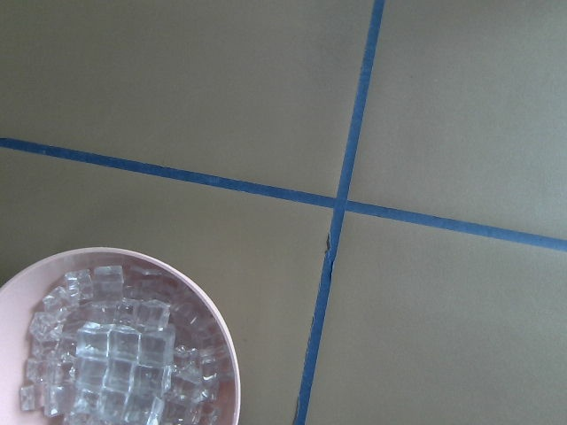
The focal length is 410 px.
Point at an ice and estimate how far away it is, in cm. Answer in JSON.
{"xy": [107, 276], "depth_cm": 33.6}
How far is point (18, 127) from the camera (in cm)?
40.0
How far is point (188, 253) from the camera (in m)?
0.386
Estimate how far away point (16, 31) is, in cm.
40.7
